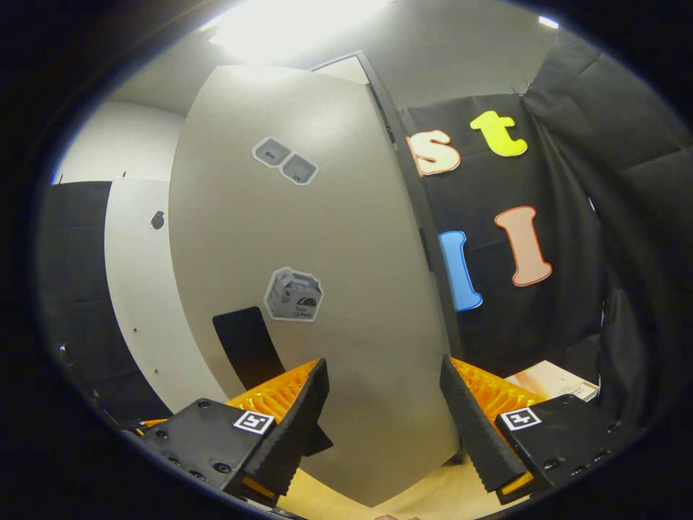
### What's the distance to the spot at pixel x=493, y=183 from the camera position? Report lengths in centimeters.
66.2 cm.

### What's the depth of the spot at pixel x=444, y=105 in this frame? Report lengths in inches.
28.7 in.

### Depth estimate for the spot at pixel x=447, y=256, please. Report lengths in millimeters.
696 mm.

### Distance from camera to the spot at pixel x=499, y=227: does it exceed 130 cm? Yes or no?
No.

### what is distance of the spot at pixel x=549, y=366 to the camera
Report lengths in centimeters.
42.7 cm.

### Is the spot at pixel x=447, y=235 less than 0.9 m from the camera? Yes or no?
Yes.

